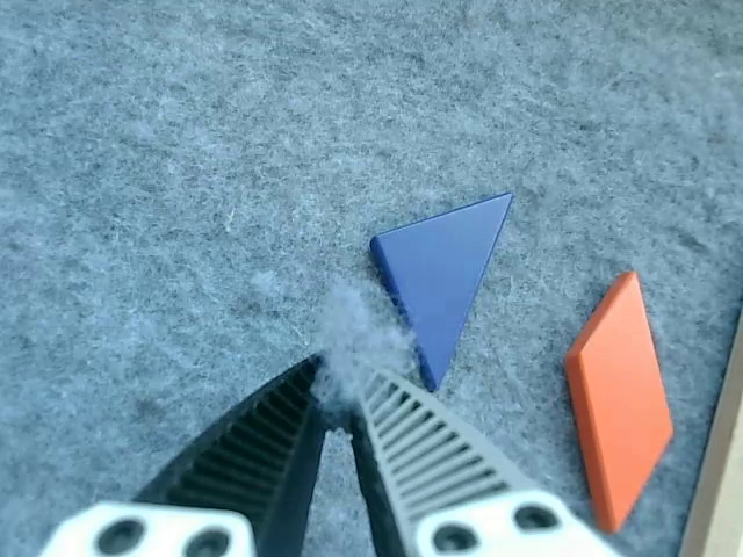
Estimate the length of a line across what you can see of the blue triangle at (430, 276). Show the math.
Physical size ≈ 3.1 cm
Endpoints: (371, 255), (475, 293)
Apparent size = sqrt((475 - 371)^2 + (293 - 255)^2) = 111 px
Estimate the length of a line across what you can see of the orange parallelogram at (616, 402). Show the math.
Physical size ≈ 2.7 cm
Endpoints: (572, 411), (666, 393)
Apparent size = sqrt((666 - 572)^2 + (411 - 393)^2) = 96 px
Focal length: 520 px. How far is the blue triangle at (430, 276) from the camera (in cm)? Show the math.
Distance = focal length * physical size / apparent size = 520 * 3.1 / 111 = 14.5 cm
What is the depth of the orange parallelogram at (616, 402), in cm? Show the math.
Distance = focal length * physical size / apparent size = 520 * 2.7 / 96 = 14.6 cm
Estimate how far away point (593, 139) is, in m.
0.173
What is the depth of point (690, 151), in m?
0.177
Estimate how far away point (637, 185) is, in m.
0.171
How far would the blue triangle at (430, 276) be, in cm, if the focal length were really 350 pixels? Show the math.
Distance = focal length * physical size / apparent size = 350 * 3.1 / 111 = 9.8 cm
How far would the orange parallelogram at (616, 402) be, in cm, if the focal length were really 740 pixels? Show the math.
Distance = focal length * physical size / apparent size = 740 * 2.7 / 96 = 20.8 cm
